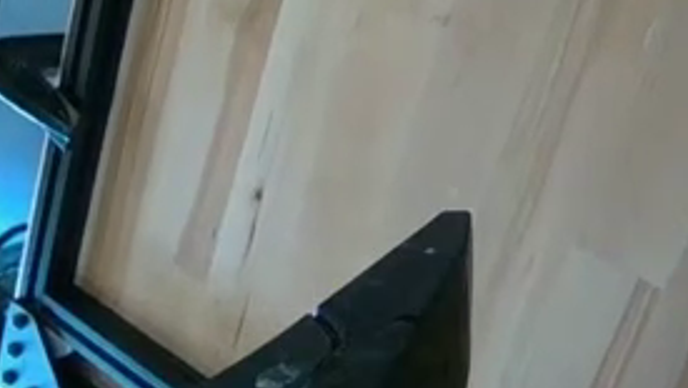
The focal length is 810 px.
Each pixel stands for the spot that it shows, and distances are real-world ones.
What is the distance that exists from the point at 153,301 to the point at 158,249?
3.2 centimetres

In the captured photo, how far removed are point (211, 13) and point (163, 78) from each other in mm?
50

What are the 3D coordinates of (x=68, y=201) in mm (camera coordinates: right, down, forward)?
(-152, 3, 505)

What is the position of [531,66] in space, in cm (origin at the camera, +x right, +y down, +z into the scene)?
(7.9, -5.4, 33.4)

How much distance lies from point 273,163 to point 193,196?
59 millimetres

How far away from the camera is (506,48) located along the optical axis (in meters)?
0.340

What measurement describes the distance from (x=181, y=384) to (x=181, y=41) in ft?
0.607

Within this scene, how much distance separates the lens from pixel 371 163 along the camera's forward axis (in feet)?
1.284

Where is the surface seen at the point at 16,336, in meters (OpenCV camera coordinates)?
(-0.188, 0.082, 0.536)

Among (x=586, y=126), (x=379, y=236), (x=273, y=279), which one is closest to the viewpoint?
(x=586, y=126)

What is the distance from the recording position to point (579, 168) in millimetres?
330

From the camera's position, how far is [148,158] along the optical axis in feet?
1.565

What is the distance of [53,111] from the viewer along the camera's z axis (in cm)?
47.3

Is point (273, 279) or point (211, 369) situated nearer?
point (273, 279)

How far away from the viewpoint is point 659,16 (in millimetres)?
298

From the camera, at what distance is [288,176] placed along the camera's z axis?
42.2cm

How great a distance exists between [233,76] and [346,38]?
73 mm

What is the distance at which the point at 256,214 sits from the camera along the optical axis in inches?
17.29

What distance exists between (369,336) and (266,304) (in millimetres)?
377

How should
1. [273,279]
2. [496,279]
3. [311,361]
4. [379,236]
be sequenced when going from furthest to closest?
1. [273,279]
2. [379,236]
3. [496,279]
4. [311,361]

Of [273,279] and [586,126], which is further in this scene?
[273,279]

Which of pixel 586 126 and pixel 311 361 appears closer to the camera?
pixel 311 361

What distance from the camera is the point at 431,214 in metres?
0.377
